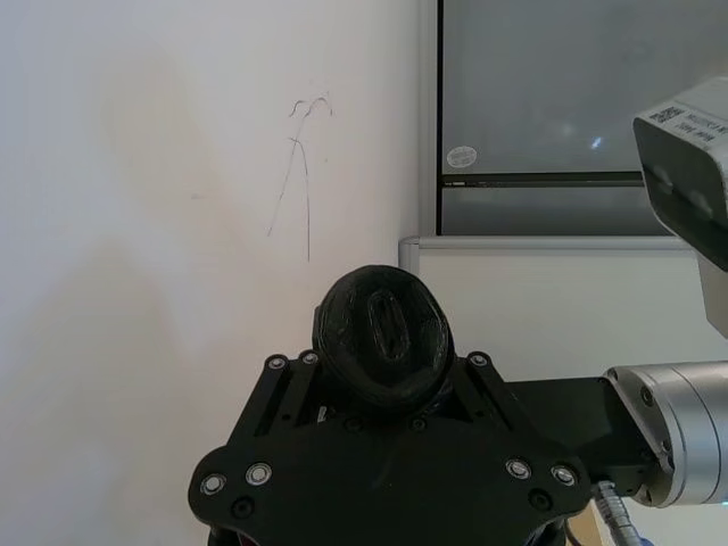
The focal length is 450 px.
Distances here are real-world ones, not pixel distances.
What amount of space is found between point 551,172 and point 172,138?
1.082 m

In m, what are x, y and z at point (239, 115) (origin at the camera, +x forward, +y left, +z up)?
(0.307, 0.087, 0.103)

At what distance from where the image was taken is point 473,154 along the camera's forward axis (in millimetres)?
1157

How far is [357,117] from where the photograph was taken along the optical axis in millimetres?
583

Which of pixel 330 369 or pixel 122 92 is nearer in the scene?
pixel 330 369

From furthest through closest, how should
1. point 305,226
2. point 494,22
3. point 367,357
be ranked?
point 494,22 → point 305,226 → point 367,357

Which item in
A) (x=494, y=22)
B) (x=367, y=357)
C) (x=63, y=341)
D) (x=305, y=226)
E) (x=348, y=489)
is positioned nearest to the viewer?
(x=348, y=489)

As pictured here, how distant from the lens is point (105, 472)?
227 mm

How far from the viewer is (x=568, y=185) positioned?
1.143 m

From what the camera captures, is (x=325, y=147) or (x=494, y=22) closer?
(x=325, y=147)

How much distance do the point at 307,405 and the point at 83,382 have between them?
128 millimetres

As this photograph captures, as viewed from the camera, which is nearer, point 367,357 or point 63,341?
point 367,357

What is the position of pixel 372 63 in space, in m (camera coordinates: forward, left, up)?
(0.630, -0.009, 0.287)

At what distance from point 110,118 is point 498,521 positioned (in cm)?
21.8

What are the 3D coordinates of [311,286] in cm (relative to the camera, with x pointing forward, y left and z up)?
(46.9, 5.7, -2.1)

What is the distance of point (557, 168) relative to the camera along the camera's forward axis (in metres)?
1.140

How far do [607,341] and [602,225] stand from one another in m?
0.388

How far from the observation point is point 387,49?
28.23 inches

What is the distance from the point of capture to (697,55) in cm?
103.2

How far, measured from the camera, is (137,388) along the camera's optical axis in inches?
9.52

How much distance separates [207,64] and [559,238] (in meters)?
0.785

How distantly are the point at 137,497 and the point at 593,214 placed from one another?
118.1 centimetres

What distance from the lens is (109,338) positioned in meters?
0.218
